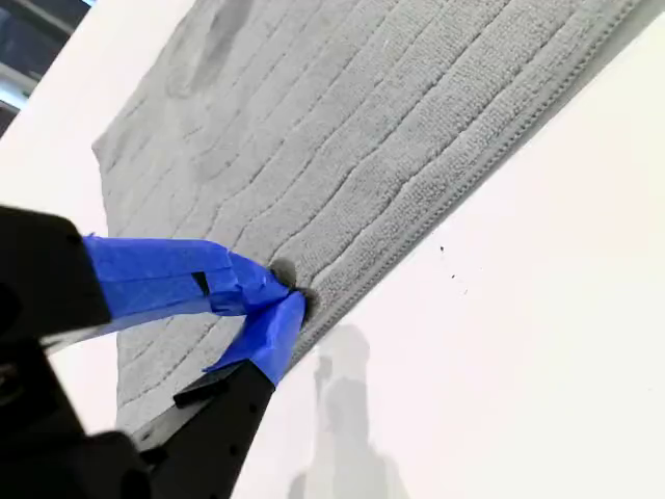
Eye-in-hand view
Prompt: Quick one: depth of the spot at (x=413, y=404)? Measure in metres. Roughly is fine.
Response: 0.13

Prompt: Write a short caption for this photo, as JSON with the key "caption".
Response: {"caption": "A gripper with blue-covered fingertips pinching the edge of a grey ribbed towel"}

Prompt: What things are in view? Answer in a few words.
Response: A gripper, a cloth and a white surface

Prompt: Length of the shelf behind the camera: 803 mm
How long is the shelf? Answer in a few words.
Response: 803 mm

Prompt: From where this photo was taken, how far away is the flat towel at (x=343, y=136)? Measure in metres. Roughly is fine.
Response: 0.19

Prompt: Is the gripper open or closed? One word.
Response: Closed

